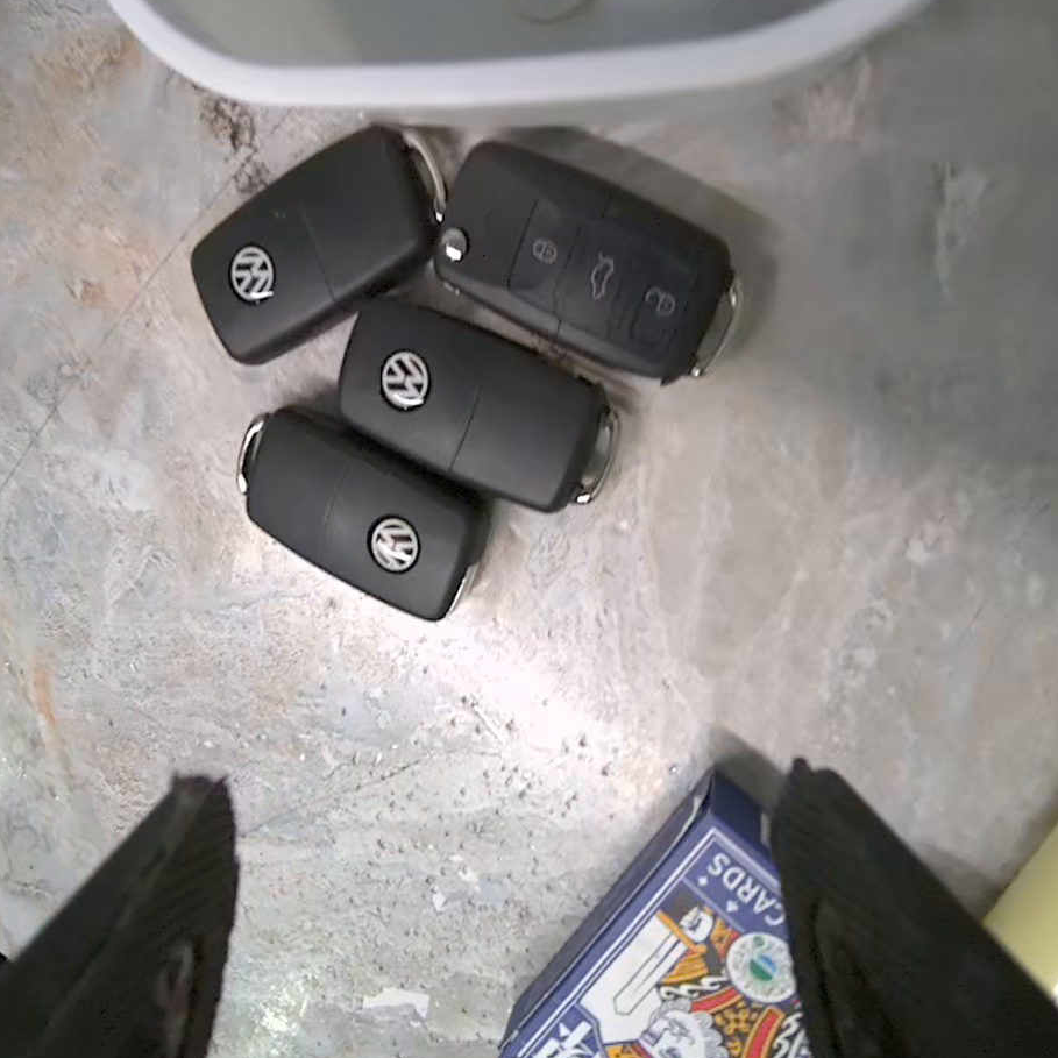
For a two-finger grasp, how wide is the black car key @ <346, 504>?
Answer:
3.2 cm
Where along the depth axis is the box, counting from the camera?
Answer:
17.9 cm
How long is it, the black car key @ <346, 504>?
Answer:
6.6 cm
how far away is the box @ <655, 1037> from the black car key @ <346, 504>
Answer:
13.5 cm
